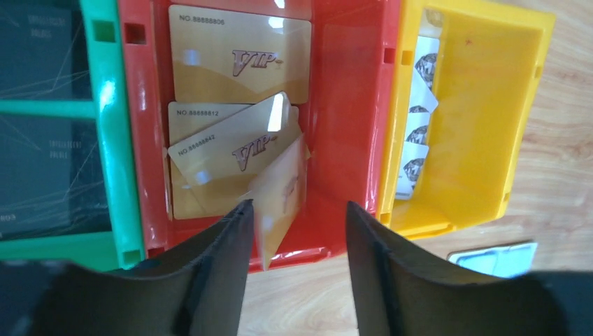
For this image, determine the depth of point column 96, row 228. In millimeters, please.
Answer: Roughly 188 mm.
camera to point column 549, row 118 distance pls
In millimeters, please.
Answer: Roughly 341 mm.
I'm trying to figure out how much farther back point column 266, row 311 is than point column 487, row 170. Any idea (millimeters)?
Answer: Depth difference is 37 mm.
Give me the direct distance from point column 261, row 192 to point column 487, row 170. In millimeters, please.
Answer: Estimated: 176 mm.
